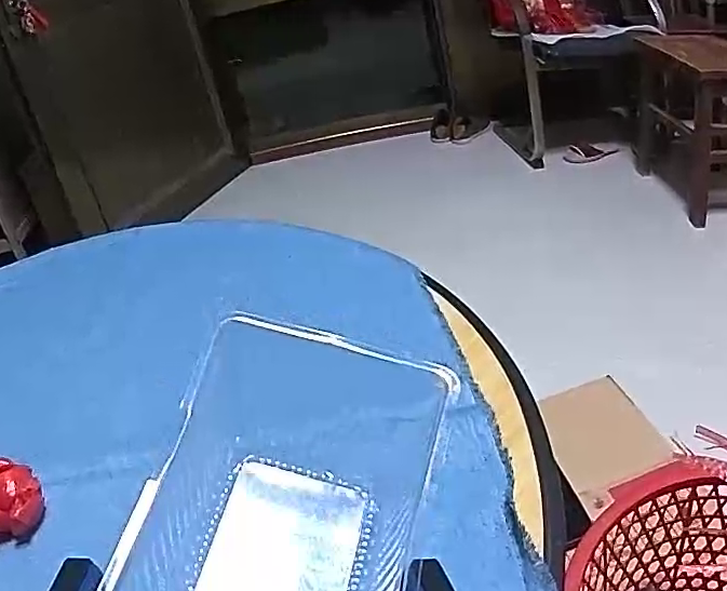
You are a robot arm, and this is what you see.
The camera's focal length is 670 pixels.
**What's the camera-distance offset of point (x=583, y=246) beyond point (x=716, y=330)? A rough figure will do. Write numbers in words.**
thirty-nine centimetres

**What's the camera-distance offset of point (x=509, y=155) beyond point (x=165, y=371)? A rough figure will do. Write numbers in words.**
one hundred ninety-six centimetres

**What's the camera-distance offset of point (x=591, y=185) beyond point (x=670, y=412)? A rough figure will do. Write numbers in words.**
ninety-two centimetres

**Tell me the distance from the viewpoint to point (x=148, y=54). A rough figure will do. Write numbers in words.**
two hundred twenty-one centimetres

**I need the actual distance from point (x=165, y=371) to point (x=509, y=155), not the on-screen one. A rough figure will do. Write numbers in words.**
two hundred eighteen centimetres

